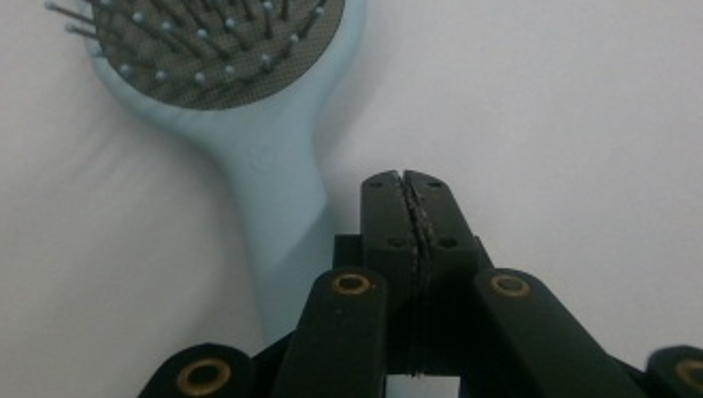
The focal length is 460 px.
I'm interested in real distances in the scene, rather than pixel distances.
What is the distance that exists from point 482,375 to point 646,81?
0.363 feet

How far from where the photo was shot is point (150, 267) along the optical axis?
0.396ft

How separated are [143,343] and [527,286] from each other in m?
0.094

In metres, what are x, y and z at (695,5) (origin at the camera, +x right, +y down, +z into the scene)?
(0.105, -0.059, 0.136)

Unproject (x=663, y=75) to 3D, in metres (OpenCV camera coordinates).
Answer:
(0.092, -0.037, 0.133)

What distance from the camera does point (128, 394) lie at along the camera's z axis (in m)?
0.116

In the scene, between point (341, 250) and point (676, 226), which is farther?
point (676, 226)

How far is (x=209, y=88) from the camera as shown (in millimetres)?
90

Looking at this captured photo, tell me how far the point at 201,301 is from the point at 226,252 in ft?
0.045

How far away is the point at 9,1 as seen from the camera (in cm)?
13.1

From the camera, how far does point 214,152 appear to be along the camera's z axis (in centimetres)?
9.3

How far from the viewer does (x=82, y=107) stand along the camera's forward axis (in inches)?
5.00

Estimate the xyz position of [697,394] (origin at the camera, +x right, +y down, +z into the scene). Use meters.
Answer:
(0.039, 0.022, 0.052)

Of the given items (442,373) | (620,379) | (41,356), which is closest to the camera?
(620,379)

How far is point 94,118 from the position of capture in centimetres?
12.7

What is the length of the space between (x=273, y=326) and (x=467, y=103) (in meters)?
0.081

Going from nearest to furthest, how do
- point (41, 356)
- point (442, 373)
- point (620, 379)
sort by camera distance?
point (620, 379) → point (442, 373) → point (41, 356)

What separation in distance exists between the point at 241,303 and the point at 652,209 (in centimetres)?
11.4

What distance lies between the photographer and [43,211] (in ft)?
0.402

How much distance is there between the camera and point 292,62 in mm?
93

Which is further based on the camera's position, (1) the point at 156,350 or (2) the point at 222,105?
(1) the point at 156,350

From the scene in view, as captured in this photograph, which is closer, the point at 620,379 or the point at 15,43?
the point at 620,379

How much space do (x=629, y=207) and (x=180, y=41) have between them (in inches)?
4.76
